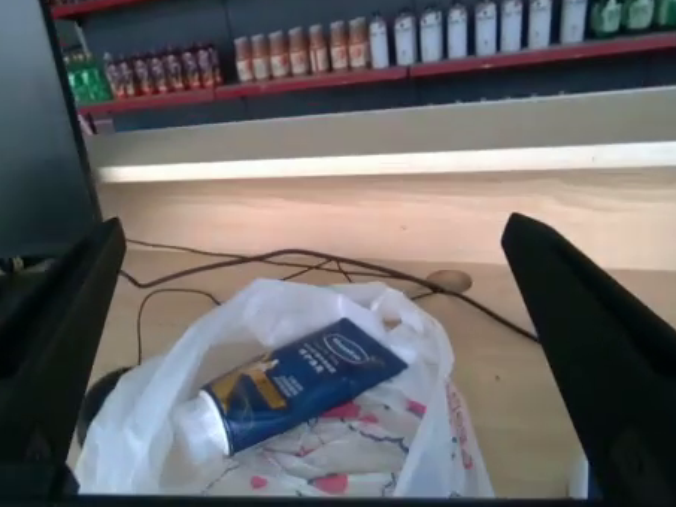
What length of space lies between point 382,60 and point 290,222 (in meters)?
1.36

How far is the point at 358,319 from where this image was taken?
0.49m

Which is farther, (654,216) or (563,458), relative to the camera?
(654,216)

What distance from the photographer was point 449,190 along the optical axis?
1.815 ft

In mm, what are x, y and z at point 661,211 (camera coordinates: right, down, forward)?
(308, -41, 510)

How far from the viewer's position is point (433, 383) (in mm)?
405

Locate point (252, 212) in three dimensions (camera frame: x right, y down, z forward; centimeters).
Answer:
(-11.2, -5.3, 63.6)

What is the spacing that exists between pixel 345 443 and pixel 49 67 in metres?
0.46

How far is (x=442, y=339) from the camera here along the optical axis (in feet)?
1.39

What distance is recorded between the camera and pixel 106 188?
674mm

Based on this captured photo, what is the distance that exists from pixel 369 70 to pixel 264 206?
1339 mm

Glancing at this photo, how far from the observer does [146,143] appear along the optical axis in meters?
0.55

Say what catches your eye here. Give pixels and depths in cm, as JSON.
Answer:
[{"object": "tube", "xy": [299, 379], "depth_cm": 41.7}, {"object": "bag", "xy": [332, 458], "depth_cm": 38.3}]

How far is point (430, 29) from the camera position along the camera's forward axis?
173.8cm

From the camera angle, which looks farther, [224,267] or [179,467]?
[224,267]

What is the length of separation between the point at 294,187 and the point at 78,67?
1672mm

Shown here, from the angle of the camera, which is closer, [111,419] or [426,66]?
[111,419]

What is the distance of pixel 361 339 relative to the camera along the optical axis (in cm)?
47.3
